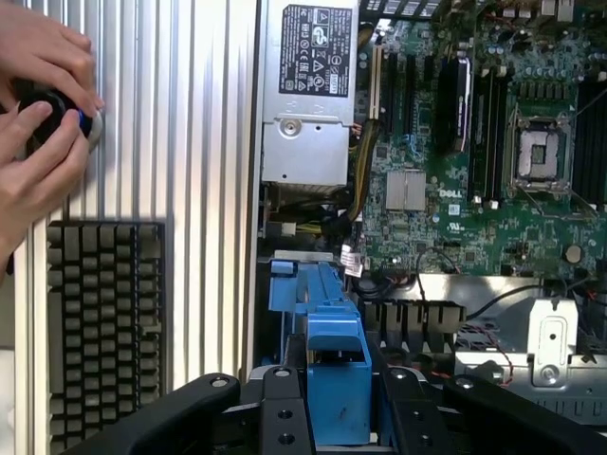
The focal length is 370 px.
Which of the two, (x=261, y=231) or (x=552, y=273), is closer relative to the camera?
(x=261, y=231)

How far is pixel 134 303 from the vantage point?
0.412 metres

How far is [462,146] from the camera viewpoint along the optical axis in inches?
14.10

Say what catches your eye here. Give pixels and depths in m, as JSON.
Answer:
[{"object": "ribbed aluminium table", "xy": [209, 142], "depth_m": 0.440}, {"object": "black label", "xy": [308, 85], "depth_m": 0.271}, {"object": "dark keyboard", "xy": [104, 322], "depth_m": 0.408}, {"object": "disk", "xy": [336, 359], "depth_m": 0.119}, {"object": "green motherboard", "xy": [446, 218], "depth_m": 0.430}]

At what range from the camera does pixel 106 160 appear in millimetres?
435

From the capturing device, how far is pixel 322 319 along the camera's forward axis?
0.128 meters

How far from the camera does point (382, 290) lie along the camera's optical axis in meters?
0.422

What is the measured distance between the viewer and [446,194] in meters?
0.429

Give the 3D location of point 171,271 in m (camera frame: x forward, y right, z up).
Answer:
(0.444, -0.157, -0.047)

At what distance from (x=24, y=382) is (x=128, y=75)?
38.8 centimetres

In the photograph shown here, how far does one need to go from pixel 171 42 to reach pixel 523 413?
0.482m

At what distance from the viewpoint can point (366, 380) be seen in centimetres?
11.4

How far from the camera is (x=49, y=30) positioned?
15.21 inches

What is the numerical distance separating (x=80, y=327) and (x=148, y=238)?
126 mm

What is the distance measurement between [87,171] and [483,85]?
462 millimetres

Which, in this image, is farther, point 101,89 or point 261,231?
point 101,89

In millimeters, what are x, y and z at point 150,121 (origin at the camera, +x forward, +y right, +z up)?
(436, -179, 129)

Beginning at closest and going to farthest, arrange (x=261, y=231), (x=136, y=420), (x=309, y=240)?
(x=136, y=420), (x=261, y=231), (x=309, y=240)
